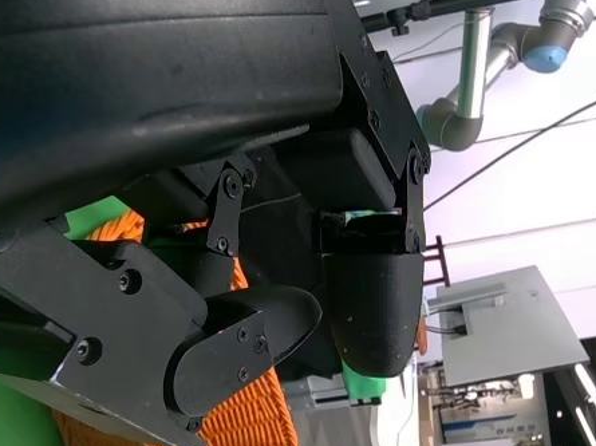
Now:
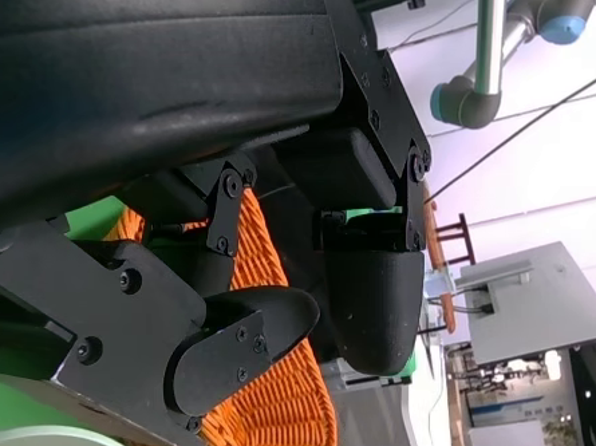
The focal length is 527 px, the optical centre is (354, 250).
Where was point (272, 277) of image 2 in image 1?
hidden
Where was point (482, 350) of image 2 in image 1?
[454, 371]
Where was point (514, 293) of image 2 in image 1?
[488, 316]
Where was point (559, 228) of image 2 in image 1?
[535, 251]
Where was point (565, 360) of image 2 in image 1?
[538, 380]
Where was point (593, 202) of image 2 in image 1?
[569, 228]
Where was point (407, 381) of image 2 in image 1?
[377, 401]
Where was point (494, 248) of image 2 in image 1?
[471, 269]
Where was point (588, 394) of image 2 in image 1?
[559, 414]
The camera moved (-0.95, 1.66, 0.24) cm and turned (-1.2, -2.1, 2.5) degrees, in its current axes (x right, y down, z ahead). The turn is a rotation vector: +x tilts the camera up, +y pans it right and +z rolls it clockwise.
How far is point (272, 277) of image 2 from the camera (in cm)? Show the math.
In image 1: hidden, so can't triangulate
Depth by eye ~ 46.3 cm
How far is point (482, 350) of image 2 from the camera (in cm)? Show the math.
In image 1: (454, 371)
Lens distortion: small
Without the rotation = (454, 371) rotated by (1.2, 2.1, -2.5) degrees = (479, 355)
Disparity in y = 355 - 350 = 5 px, too small to triangulate
Depth by eye ~ 135.7 cm
